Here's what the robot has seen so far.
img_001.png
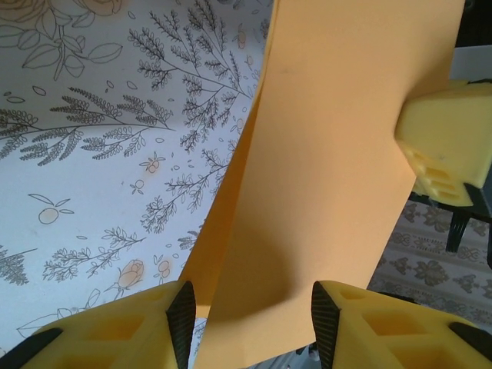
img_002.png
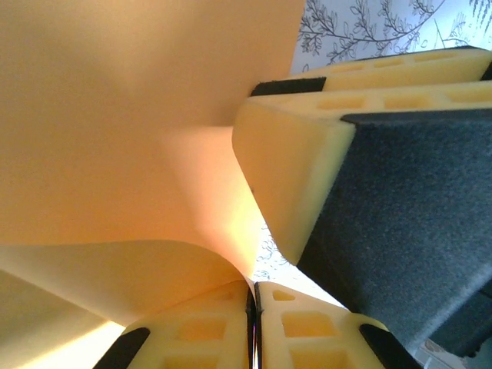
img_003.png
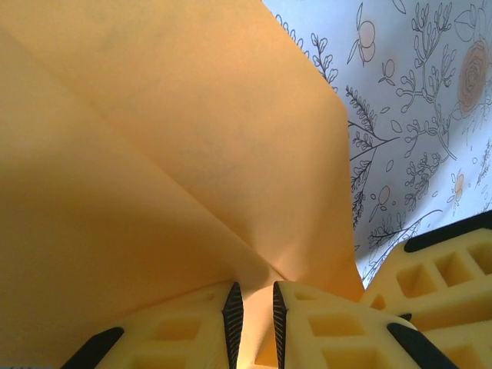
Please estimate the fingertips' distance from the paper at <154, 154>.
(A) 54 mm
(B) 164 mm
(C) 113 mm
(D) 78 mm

(A) 54 mm

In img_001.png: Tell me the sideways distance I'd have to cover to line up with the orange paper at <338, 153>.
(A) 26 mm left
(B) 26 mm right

(B) 26 mm right

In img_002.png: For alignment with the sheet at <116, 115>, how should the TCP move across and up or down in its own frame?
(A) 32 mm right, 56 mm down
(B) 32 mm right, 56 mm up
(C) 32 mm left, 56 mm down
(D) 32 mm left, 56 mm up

(D) 32 mm left, 56 mm up

